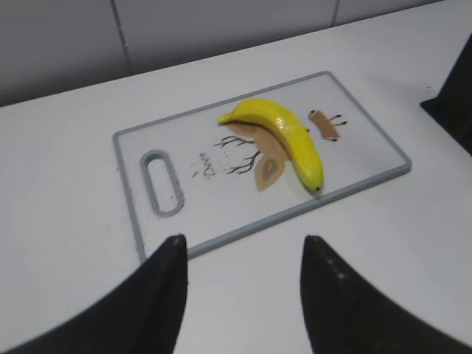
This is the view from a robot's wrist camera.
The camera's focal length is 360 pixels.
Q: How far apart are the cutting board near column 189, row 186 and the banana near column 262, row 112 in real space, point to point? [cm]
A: 14.2 centimetres
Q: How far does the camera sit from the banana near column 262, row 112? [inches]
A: 19.5 inches
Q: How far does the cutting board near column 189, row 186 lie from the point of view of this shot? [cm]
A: 46.9 centimetres
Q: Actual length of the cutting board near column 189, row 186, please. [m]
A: 0.356 metres
